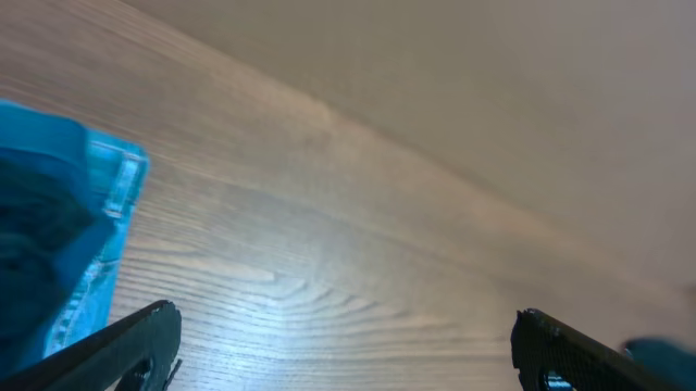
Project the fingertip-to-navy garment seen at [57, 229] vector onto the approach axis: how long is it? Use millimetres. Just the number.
121
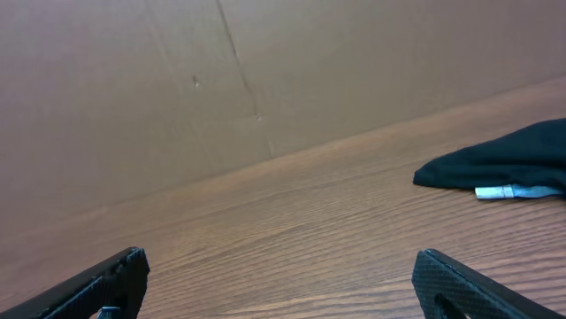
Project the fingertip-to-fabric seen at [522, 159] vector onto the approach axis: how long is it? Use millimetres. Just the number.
229
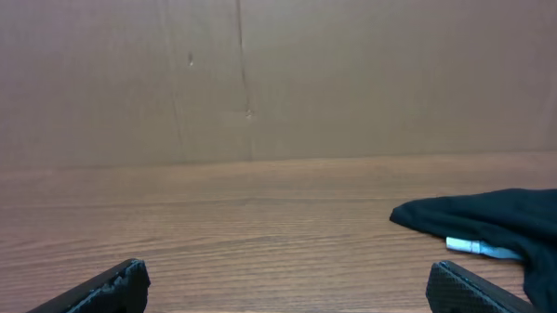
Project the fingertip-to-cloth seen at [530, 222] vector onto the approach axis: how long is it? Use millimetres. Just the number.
210
